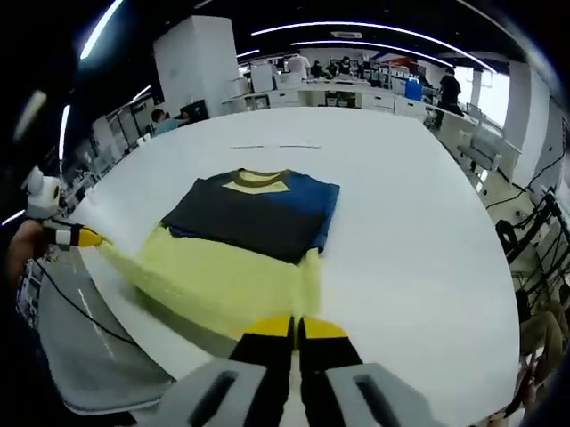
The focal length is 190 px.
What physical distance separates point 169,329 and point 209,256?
0.410 feet

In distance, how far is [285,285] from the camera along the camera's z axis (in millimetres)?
210

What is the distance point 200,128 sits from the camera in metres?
0.92

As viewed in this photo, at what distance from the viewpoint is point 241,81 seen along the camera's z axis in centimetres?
187.8

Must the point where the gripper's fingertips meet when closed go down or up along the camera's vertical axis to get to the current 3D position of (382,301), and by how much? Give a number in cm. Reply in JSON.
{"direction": "down", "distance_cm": 3.1}

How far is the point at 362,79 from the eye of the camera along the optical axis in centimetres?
377.7

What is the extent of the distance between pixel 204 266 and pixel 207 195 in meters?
0.20

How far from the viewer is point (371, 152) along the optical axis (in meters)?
0.45

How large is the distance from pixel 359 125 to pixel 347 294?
65.4 centimetres

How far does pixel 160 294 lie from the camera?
0.20m

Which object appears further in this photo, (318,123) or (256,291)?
(318,123)

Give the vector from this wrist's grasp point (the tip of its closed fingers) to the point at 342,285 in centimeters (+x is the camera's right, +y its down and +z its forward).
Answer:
(4.9, 1.3, 8.8)

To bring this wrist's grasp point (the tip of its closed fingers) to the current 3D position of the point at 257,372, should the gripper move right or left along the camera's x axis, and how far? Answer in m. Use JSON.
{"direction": "left", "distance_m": 0.025}

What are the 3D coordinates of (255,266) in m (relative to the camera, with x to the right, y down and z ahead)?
(-0.050, 0.050, 0.241)

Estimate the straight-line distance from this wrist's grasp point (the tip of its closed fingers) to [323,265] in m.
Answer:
0.11

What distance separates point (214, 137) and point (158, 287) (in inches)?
28.17

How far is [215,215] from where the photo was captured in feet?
1.05

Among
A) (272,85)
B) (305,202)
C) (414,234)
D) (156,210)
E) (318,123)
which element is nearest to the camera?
(414,234)

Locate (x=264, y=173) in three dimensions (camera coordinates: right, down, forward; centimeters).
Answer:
(-6.4, -12.6, 40.5)

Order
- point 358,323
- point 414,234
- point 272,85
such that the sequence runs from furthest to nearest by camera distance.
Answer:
point 272,85 > point 414,234 > point 358,323

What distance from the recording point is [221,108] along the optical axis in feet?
7.25

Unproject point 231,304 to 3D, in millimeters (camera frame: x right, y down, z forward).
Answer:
(-70, 86, 192)

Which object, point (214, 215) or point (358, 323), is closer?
point (358, 323)

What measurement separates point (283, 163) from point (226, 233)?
241 millimetres

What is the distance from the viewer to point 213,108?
2.11 metres

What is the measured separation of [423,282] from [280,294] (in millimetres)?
186
